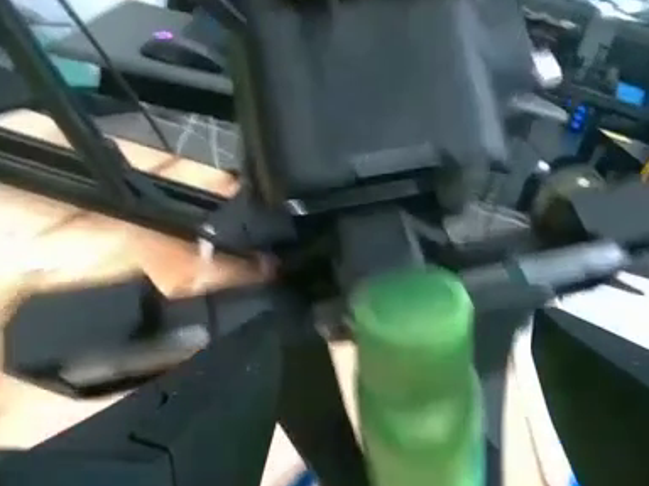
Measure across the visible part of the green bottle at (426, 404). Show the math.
True size: about 2.3 cm
Edges: (361, 411), (480, 400)
Size in the image = sqrt((480 - 361)^2 + (411 - 400)^2) = 120 px
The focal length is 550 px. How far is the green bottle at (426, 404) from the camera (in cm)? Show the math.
Depth = focal length * true size / size in the image = 550 * 2.3 / 120 = 10.5 cm
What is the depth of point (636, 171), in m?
2.092
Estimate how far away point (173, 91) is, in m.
0.772
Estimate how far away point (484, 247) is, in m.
0.157
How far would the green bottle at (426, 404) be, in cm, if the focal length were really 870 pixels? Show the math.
Depth = focal length * true size / size in the image = 870 * 2.3 / 120 = 16.7 cm
